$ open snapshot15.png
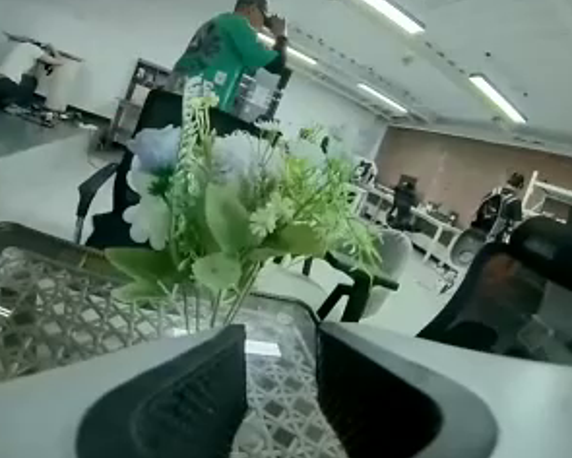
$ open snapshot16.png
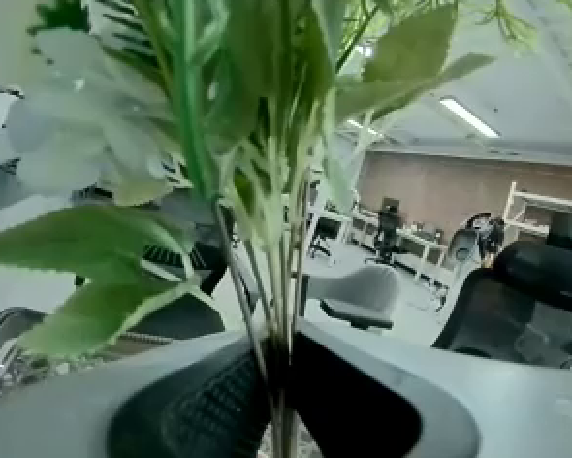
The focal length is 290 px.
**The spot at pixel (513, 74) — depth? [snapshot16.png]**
98 inches

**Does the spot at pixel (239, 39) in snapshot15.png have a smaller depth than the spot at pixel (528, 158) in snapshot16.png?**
Yes

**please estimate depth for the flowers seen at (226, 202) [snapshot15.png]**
7 inches

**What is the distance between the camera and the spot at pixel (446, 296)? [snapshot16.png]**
161 inches

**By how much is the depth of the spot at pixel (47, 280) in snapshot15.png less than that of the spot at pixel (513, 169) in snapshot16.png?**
149 inches

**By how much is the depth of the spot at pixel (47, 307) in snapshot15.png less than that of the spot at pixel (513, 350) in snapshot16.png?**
17 inches

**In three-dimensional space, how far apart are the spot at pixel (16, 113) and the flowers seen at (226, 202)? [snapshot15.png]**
136 inches

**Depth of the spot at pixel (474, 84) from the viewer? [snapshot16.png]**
119 inches

